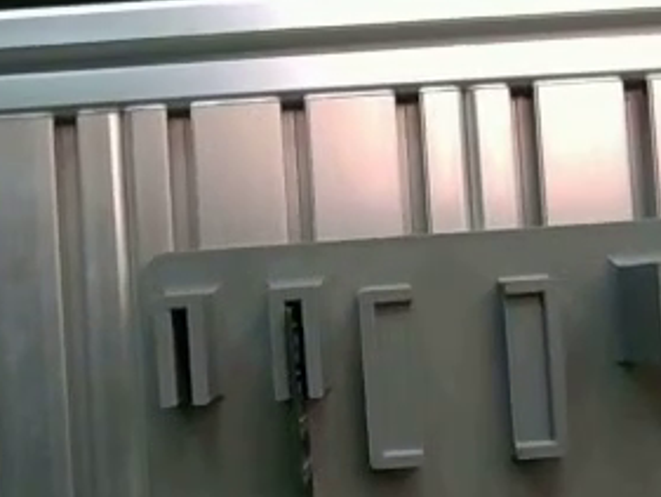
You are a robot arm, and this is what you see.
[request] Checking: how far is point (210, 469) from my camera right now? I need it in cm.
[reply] 31.3 centimeters
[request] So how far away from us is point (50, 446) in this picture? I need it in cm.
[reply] 31.8 centimeters
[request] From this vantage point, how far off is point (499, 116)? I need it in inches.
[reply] 12.8 inches
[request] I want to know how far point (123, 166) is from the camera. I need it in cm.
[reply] 32.5 centimeters
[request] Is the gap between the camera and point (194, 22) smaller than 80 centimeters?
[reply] yes
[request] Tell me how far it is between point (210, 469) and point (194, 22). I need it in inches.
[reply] 6.0 inches
